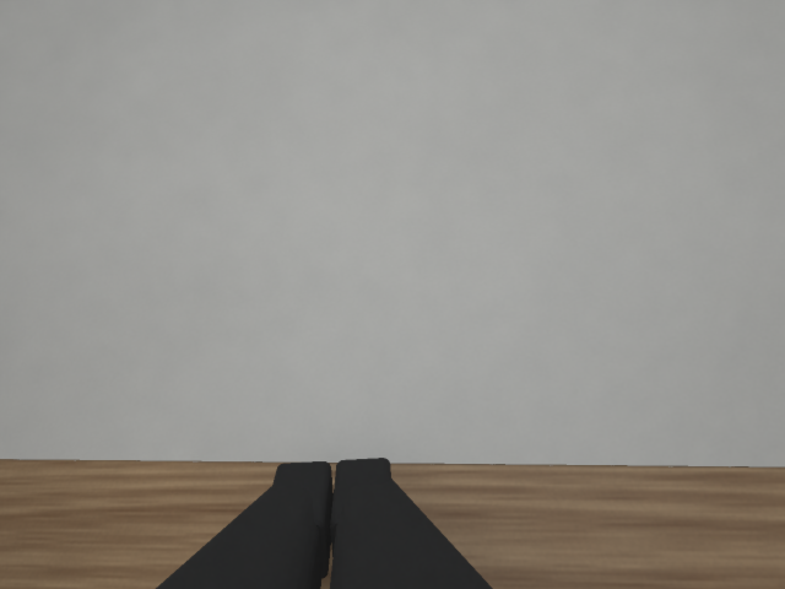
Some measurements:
Lining up the fingers on pixel column 492, row 139 means moving them 4 cm to the right and 6 cm up.
Horizontally, pixel column 112, row 178 is offset from the gripper to the left.
To grasp pixel column 510, row 179, the jaws have to slide right.
